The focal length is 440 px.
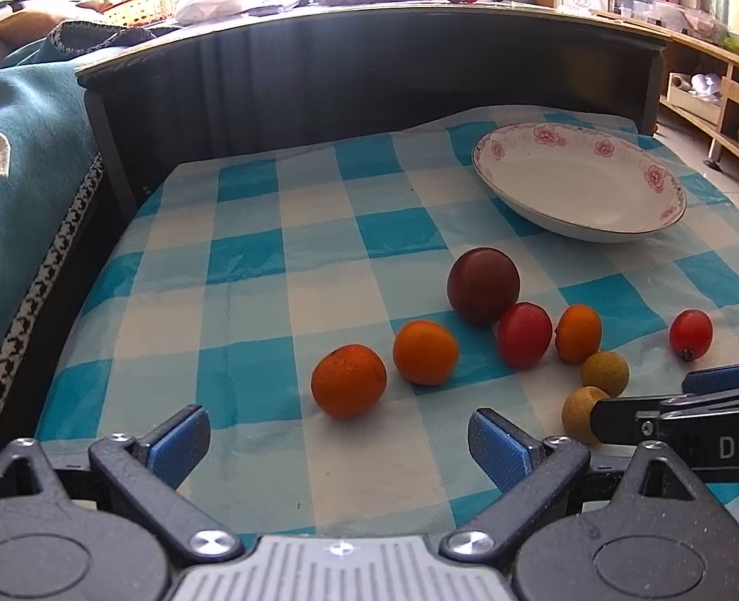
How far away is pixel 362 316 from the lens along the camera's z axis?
26.2 centimetres

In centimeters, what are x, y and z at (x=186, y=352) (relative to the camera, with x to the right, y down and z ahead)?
(-10.7, 3.0, 24.2)

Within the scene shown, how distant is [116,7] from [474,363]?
1.407 meters

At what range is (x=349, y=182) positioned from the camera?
379 millimetres

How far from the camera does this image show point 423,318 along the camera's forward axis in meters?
0.259

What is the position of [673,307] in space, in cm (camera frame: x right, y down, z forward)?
(20.6, 0.4, 24.7)

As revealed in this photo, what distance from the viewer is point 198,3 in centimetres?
78.2

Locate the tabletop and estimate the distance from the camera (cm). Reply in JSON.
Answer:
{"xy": [248, 277], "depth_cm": 29.0}

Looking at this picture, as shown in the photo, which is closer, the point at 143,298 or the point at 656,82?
the point at 143,298

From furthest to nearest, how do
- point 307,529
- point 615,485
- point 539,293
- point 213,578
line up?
point 539,293
point 307,529
point 615,485
point 213,578

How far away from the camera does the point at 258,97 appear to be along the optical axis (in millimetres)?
379

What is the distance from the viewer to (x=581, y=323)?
21.3 centimetres

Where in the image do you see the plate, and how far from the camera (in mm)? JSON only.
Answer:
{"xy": [580, 183], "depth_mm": 351}

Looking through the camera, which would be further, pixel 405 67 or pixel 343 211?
pixel 405 67

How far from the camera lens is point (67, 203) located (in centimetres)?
31.0

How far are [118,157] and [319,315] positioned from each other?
1.003 feet

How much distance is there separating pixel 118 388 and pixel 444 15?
40.2cm

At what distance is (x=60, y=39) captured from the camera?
0.480 meters

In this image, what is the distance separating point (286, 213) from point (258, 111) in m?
0.127
